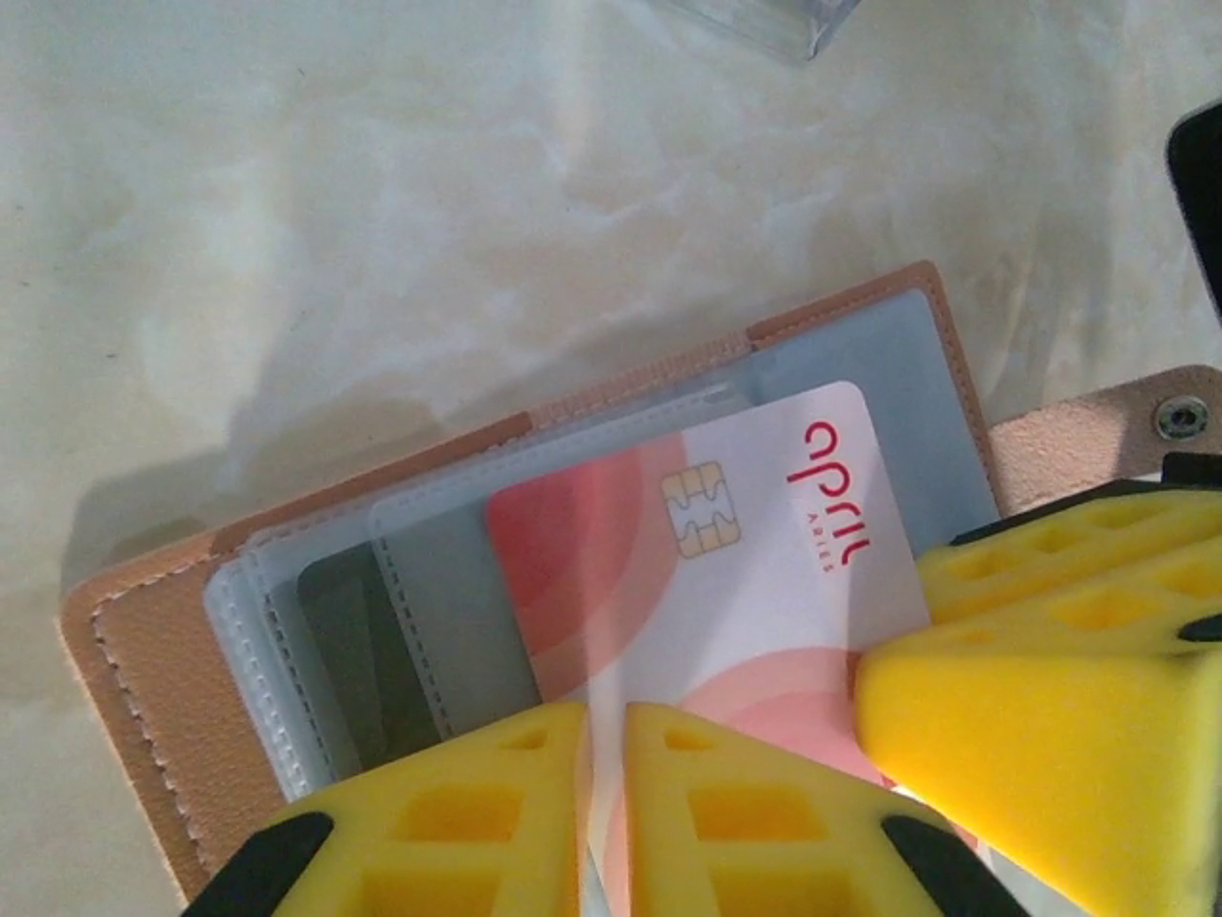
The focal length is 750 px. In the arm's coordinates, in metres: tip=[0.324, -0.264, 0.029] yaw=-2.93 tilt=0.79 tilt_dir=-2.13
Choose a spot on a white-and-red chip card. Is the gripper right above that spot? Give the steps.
White-and-red chip card: at (745, 554)
Going straight down, the gripper lands at: (543, 713)
Gap right in the picture ≈ 0.018 m
Gap up in the picture ≈ 0.023 m
Picture right, in the arm's axes = (cos(yaw), sin(yaw)) = (cos(-2.93), sin(-2.93)) = (-0.978, -0.210)
Picture up, in the arm's axes = (-sin(yaw), cos(yaw)) = (0.210, -0.978)
Move = gap right · picture right + gap up · picture up = 0.018 · (-0.978, -0.210) + 0.023 · (0.210, -0.978) = (-0.013, -0.026) m
New position = tip + move = (0.324, -0.264) + (-0.013, -0.026) = (0.311, -0.290) m
Distance to move = √((-0.013)² + (-0.026)²) = 0.029 m
Lined up (within 0.02 m)? 0.029 ≥ 0.02, so no
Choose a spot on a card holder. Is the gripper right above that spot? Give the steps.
Card holder: at (144, 660)
Going straight down, the gripper lands at: (543, 713)
Gap right in the picture ≈ -0.050 m
Gap up in the picture ≈ 0.012 m
Picture right, in the arm's axes = (cos(yaw), sin(yaw)) = (cos(-2.93), sin(-2.93)) = (-0.978, -0.210)
Picture up, in the arm's axes = (-sin(yaw), cos(yaw)) = (0.210, -0.978)
Move = gap right · picture right + gap up · picture up = -0.050 · (-0.978, -0.210) + 0.012 · (0.210, -0.978) = (0.051, -0.001) m
New position = tip + move = (0.324, -0.264) + (0.051, -0.001) = (0.375, -0.265) m
Distance to move = √(0.051² + (-0.001)²) = 0.051 m
Lined up (within 0.02 m)? 0.051 ≥ 0.02, so no
